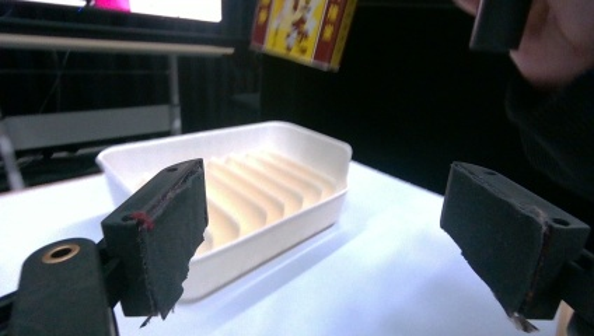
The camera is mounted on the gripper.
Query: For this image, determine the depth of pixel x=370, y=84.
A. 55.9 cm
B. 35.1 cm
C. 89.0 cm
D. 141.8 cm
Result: C
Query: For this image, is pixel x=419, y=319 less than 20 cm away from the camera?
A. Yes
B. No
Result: B
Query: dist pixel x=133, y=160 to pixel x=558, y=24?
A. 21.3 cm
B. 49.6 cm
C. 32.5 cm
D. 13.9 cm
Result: C
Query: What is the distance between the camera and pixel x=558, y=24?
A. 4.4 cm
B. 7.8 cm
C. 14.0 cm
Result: C
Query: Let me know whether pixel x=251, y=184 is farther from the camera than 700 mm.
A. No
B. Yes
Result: A
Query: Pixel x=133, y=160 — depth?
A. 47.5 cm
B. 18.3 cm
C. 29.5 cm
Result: C
